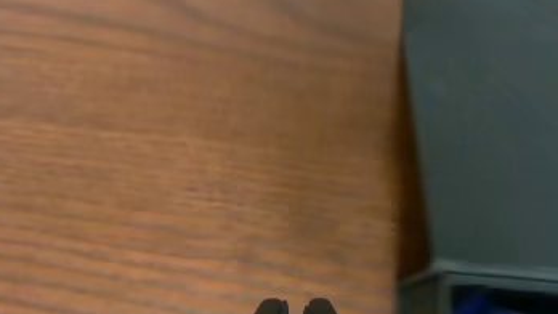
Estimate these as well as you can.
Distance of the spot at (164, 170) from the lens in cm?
31.3 cm

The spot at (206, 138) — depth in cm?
31.8 cm

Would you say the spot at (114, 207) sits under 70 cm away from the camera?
yes

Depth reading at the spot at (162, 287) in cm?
29.3 cm

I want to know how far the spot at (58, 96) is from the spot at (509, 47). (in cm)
28.7 cm

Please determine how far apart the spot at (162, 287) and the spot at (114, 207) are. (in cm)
5.5 cm

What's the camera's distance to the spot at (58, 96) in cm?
32.8 cm

